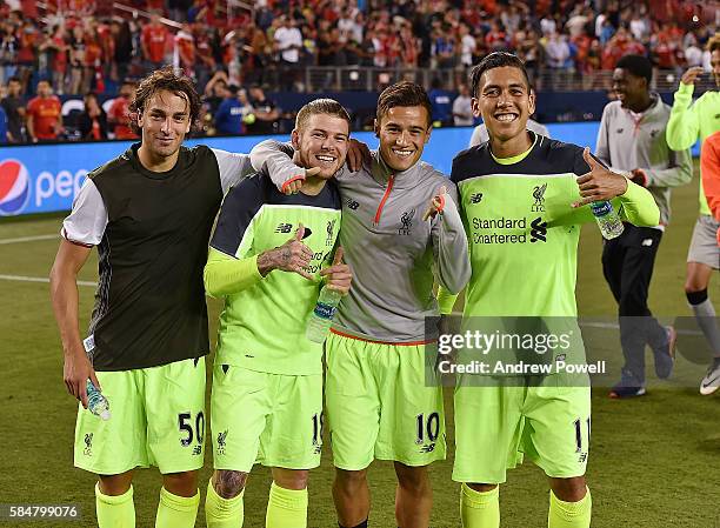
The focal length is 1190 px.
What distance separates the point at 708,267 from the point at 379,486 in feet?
10.6

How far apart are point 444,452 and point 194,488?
1047 mm

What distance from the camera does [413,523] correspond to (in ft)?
16.4

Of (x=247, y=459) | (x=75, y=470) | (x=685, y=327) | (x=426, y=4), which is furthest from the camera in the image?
(x=426, y=4)

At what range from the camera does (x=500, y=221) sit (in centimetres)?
486

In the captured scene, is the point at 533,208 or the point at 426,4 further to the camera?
the point at 426,4

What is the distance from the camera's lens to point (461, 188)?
497 centimetres

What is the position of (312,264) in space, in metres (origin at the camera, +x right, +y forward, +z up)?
(-0.20, 4.87, 0.00)

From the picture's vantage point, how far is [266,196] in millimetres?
4836

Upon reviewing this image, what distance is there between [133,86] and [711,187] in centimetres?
1328

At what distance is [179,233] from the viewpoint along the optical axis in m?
4.82

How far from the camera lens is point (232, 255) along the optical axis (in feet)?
15.5

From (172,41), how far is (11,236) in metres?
8.01

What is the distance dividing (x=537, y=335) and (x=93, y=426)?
1.83 metres

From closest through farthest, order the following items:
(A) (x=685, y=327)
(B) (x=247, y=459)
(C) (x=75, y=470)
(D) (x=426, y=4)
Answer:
1. (B) (x=247, y=459)
2. (C) (x=75, y=470)
3. (A) (x=685, y=327)
4. (D) (x=426, y=4)

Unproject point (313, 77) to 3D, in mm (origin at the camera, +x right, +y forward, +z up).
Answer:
(-913, 23328, 3673)

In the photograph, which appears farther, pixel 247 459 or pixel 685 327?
pixel 685 327

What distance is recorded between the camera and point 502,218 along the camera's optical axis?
15.9ft

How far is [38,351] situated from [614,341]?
464 cm

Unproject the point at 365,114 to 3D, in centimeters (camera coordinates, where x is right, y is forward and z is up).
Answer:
(10, 2223, 280)

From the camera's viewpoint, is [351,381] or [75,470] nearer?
[351,381]

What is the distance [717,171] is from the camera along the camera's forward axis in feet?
21.7

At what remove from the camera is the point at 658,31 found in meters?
34.4
